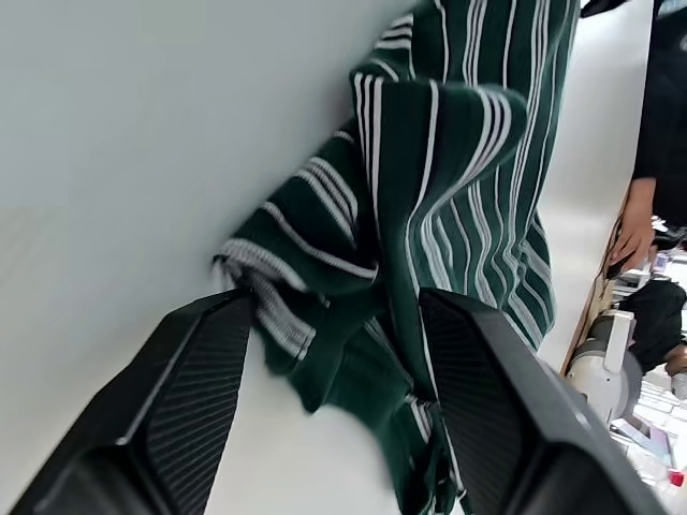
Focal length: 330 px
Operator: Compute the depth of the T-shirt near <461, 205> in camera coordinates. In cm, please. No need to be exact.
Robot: 16cm.
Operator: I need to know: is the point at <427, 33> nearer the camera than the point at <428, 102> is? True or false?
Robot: False.
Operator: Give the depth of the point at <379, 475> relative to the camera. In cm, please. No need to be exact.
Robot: 20cm.
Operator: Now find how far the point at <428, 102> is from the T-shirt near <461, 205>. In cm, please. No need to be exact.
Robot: 8cm.
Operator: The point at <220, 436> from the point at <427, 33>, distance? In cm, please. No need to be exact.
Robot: 14cm.
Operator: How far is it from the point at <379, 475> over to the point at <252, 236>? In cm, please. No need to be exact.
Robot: 18cm.
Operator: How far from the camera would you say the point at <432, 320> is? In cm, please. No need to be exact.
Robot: 9cm.
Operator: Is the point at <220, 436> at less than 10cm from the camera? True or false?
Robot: True.
